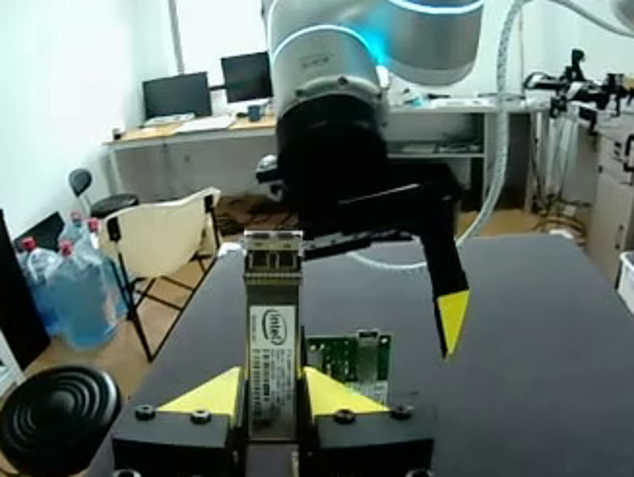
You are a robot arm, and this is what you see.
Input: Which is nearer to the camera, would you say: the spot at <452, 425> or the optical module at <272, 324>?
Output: the optical module at <272, 324>
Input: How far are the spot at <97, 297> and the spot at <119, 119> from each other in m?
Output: 1.72 m
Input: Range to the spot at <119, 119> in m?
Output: 2.78 m
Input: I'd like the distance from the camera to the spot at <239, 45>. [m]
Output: 2.96 m
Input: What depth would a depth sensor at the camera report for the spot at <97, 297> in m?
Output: 1.65 m
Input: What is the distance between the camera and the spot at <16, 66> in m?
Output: 1.72 m
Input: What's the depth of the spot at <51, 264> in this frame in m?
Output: 1.60 m
